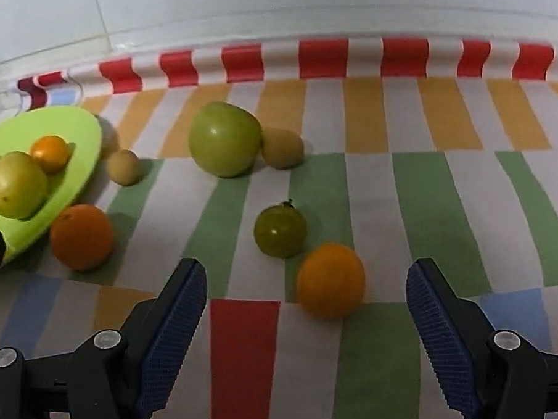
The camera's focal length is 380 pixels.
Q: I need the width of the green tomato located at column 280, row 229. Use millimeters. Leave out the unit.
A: 28
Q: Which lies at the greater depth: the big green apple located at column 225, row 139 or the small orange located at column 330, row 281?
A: big green apple
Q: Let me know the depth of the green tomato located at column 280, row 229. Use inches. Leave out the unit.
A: 7
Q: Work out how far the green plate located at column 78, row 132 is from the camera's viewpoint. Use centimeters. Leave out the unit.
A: 29
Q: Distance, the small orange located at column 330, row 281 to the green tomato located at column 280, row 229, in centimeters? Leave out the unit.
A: 4
